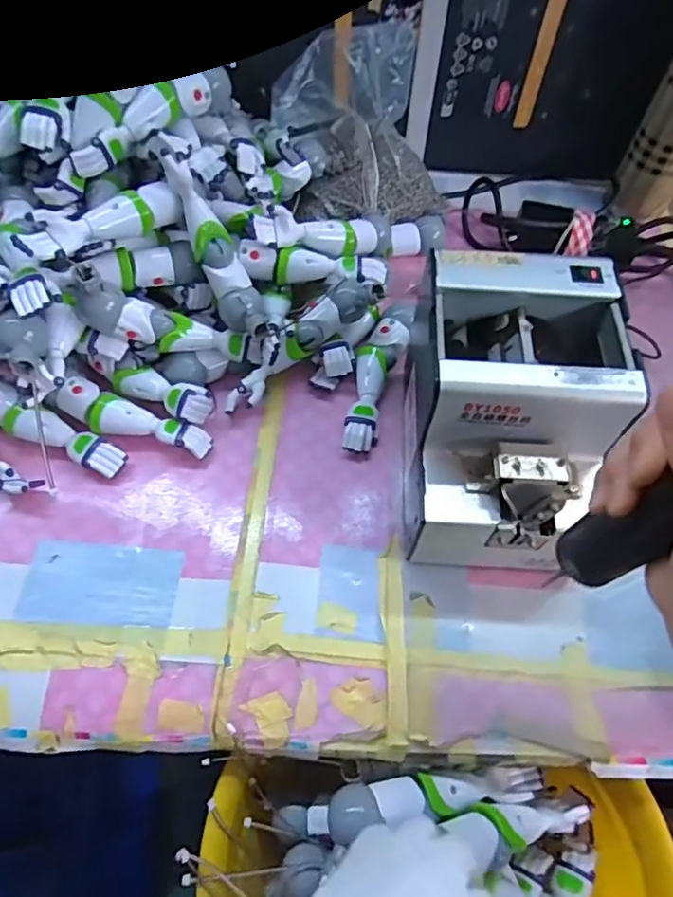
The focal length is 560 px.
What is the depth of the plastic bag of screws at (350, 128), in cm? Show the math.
Opposite edges: (391, 22), (391, 223)
Real size ≈ 19.8 cm
Apparent size = 223 - 22 = 201 px
Depth = focal length · real size / apparent size = 560 · 19.8 / 201 = 55.2 cm
